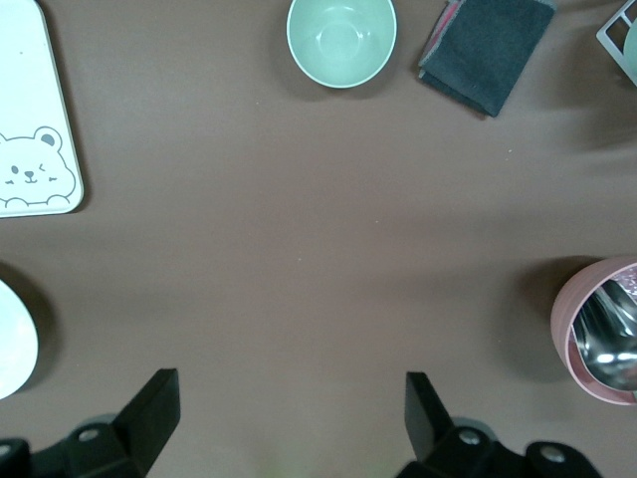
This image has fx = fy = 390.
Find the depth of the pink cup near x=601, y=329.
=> About 51.8cm.
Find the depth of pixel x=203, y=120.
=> About 49.6cm.
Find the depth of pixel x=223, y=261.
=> About 54.2cm.
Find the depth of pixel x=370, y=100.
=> About 49.1cm.
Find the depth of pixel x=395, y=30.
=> About 47.1cm.
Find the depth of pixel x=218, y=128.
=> About 49.9cm.
